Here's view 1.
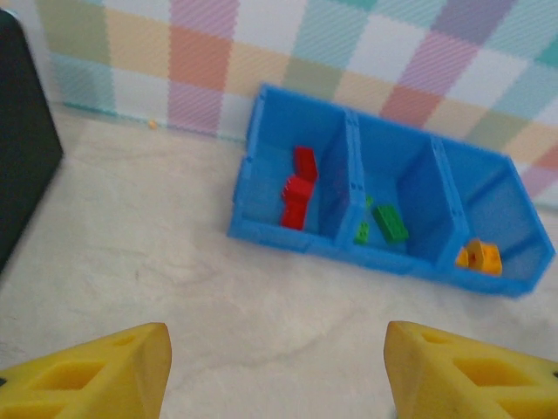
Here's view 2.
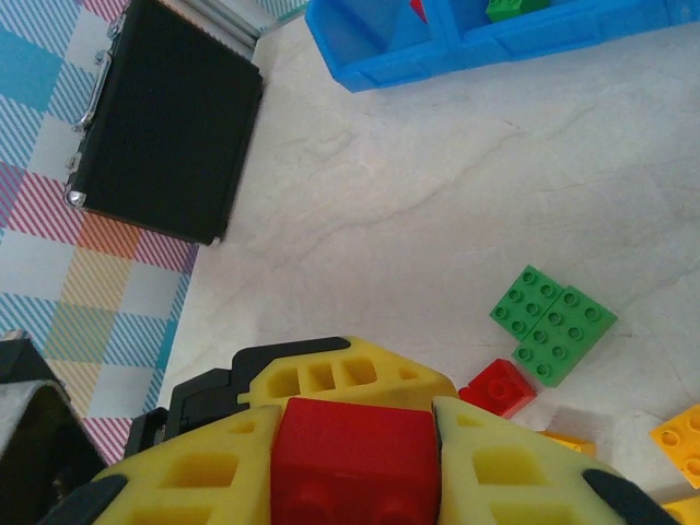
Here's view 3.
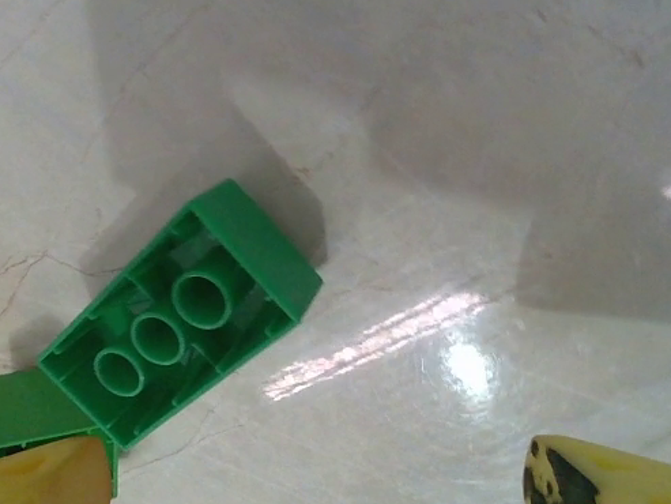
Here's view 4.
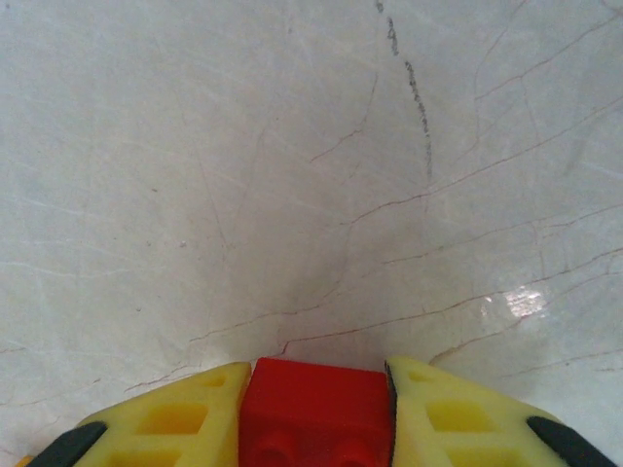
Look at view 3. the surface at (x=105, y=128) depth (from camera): 4.8in
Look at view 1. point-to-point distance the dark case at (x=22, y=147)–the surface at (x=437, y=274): 21.4in
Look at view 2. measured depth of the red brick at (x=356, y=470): 2.8in
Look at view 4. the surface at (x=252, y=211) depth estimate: 3.4in
